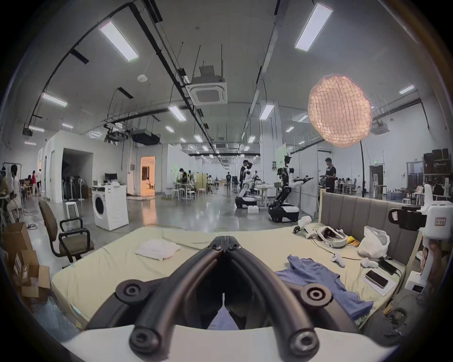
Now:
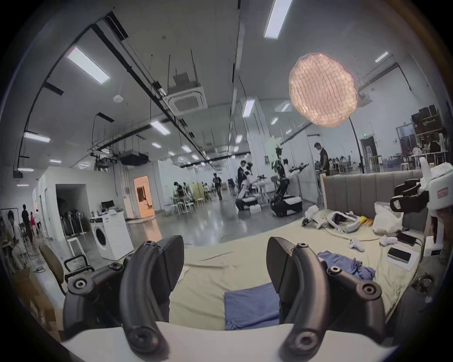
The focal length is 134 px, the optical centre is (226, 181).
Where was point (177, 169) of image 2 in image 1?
[185, 156]
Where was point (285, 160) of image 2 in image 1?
[291, 169]
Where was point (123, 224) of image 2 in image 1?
[124, 198]
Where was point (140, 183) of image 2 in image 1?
[146, 163]
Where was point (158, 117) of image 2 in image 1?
[177, 102]
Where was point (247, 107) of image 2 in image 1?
[266, 111]
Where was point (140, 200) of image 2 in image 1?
[143, 179]
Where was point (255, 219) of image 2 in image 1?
[250, 219]
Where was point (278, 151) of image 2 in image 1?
[287, 159]
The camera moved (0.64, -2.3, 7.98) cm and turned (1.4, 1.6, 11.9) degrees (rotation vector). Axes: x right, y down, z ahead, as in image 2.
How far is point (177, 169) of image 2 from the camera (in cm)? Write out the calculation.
Same point in image 1: (185, 156)
Lens distortion: small
Without the rotation = (185, 156) rotated by (-1.4, -1.6, -11.9) degrees = (177, 169)
Parallax in x = 177 - 177 = 0 px, too small to triangulate
Estimated depth ≈ 751.6 cm
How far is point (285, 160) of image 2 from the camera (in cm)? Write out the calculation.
Same point in image 1: (291, 169)
Lens distortion: too large to triangulate
Estimated depth ≈ 266.4 cm
